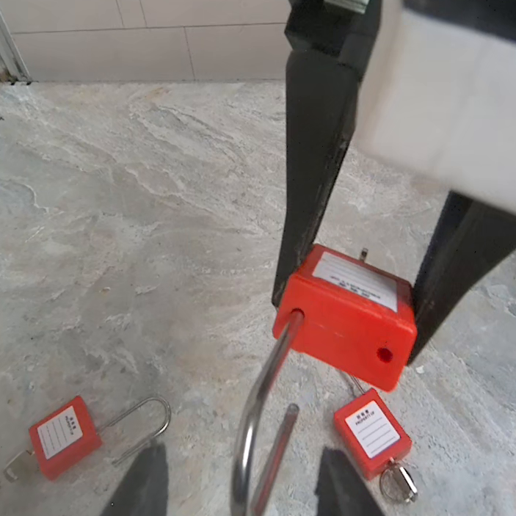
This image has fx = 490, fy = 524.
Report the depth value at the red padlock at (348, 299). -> 143 millimetres
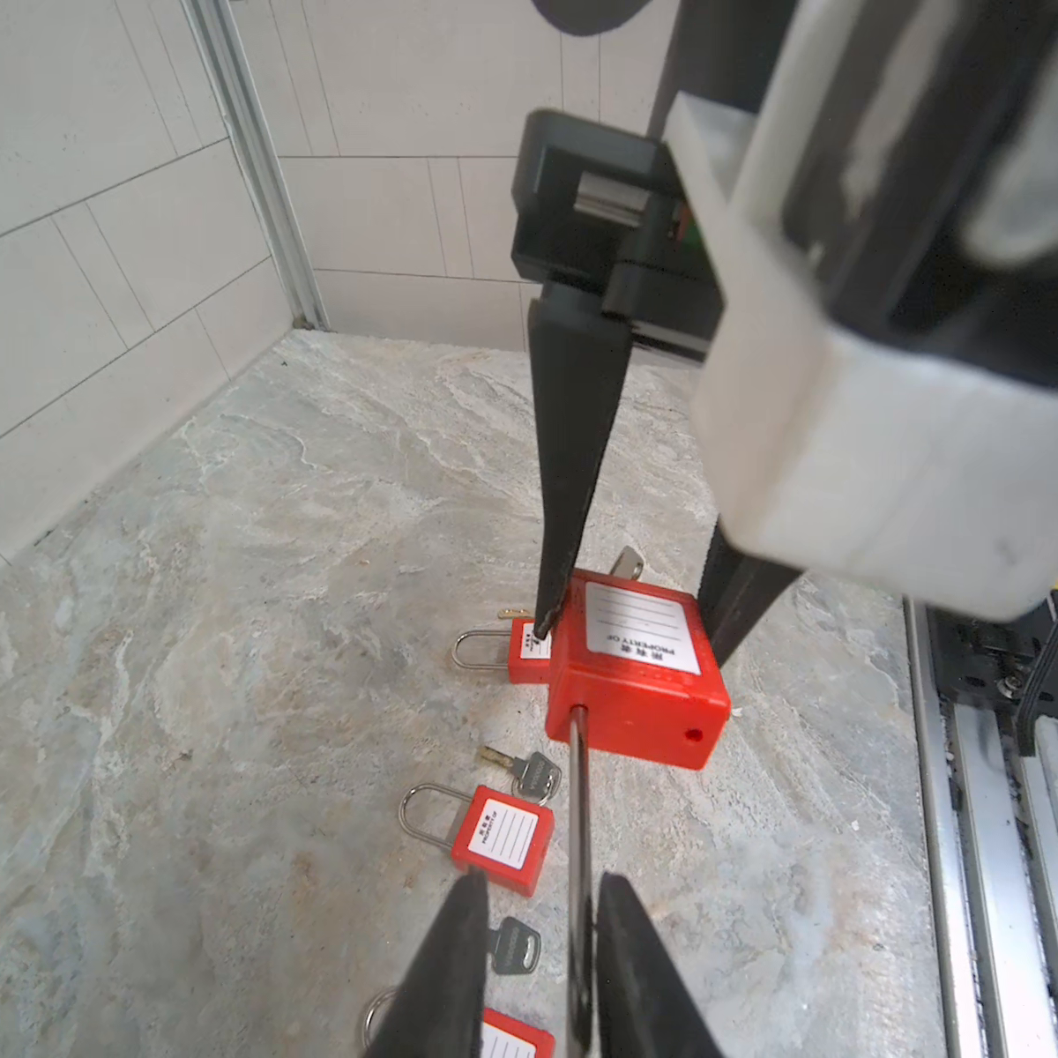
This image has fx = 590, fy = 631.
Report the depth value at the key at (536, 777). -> 352 millimetres
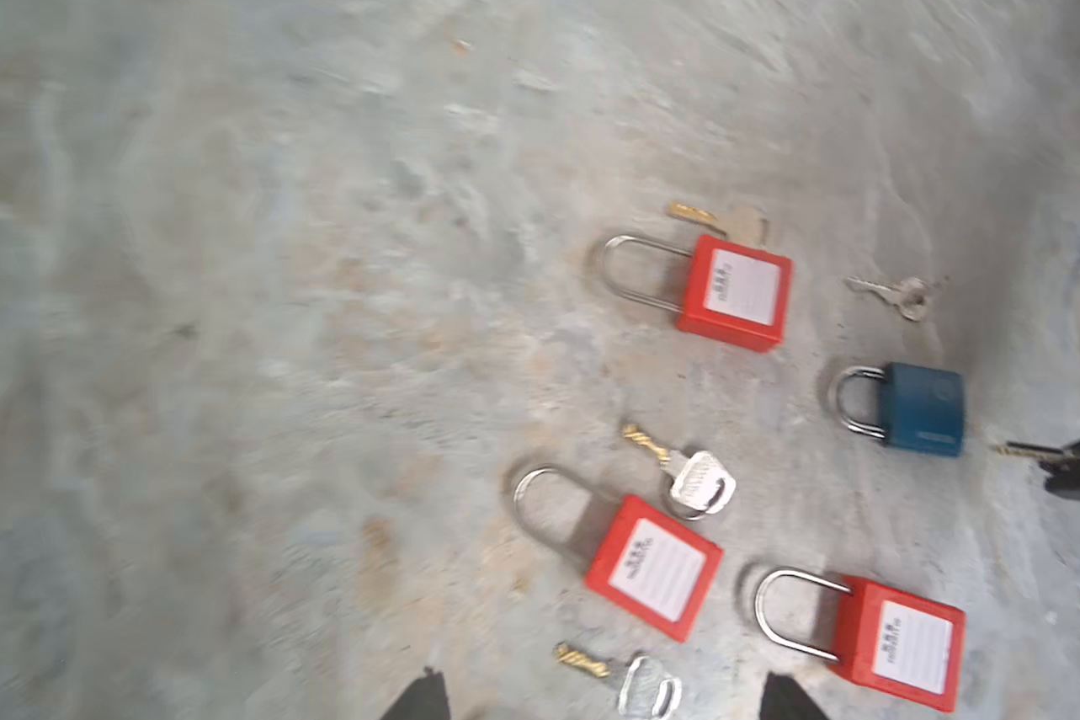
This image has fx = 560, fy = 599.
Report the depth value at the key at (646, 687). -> 235 millimetres
